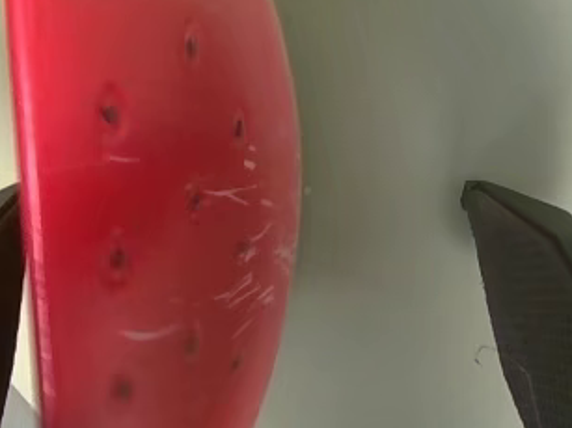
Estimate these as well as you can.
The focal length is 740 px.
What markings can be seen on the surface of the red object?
The red surface bears scattered dark, seed-like spots and several pale scratches.
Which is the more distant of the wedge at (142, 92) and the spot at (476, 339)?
the spot at (476, 339)
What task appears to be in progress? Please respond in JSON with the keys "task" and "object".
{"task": "positioning the open gripper around an object, possibly to grasp or release it", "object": "red item resembling a watermelon slice"}
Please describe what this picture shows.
The picture shows a close view of a red object resembling a watermelon slice, with dark spots and pale scratches, against a plain greyish surface, with dark gripper fingers at the left and right edges.
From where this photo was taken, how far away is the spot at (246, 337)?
approximately 12.2cm
